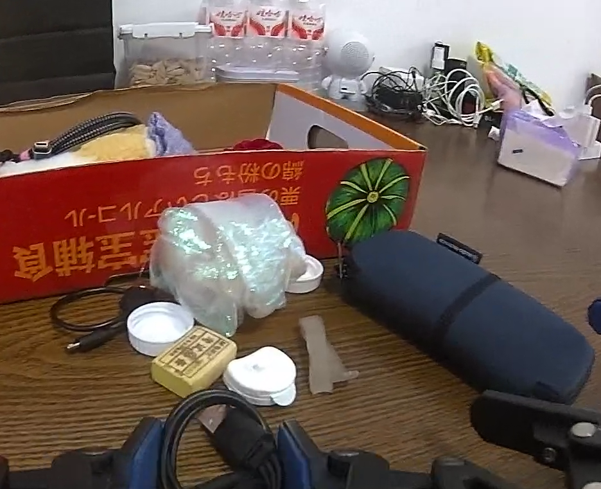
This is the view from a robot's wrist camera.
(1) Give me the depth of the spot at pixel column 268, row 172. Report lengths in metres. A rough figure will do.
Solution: That's 0.25 m.
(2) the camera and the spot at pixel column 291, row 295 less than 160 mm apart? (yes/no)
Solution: No.
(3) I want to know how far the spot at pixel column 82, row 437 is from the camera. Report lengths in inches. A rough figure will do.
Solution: 6 in, roughly.
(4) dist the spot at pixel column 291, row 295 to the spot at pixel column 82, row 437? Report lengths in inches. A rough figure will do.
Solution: Somewhere around 5 in.
